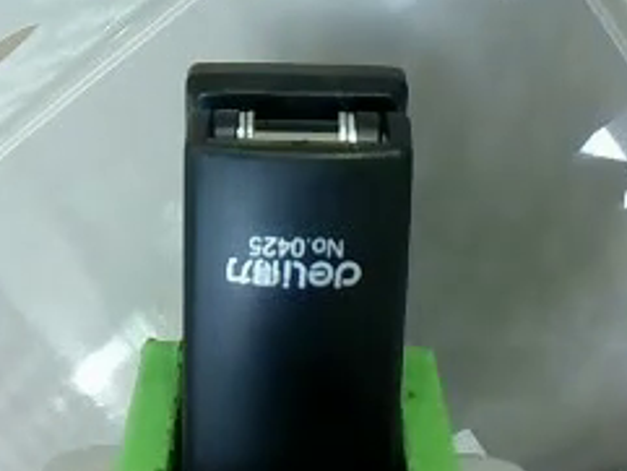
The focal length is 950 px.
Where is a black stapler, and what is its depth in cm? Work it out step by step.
Location: (295, 334)
Edges: (182, 381), (398, 386)
Apparent span = √((398 − 182)² + (386 − 381)²) = 216 px
Actual span ≈ 2.5 cm
Distance = focal length × actual span ÷ apparent span = 950 × 2.5 ÷ 216 = 11.0 cm
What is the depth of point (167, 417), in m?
0.121
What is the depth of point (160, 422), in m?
0.120
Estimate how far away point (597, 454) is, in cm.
17.6
